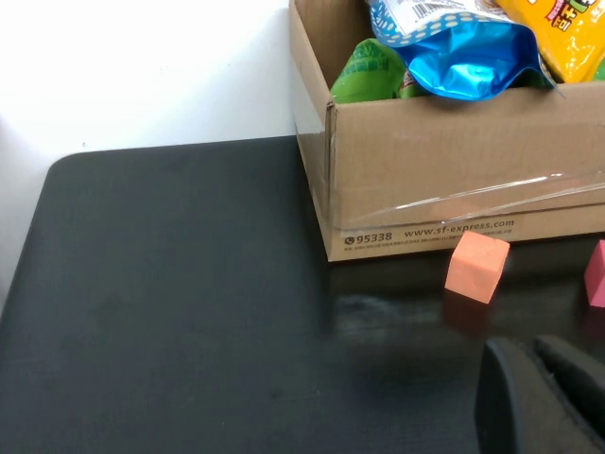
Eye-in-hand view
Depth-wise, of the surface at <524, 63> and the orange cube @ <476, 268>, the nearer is the surface at <524, 63>.
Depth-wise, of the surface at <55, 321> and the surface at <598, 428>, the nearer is the surface at <598, 428>.
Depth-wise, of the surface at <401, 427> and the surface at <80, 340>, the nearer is the surface at <401, 427>.
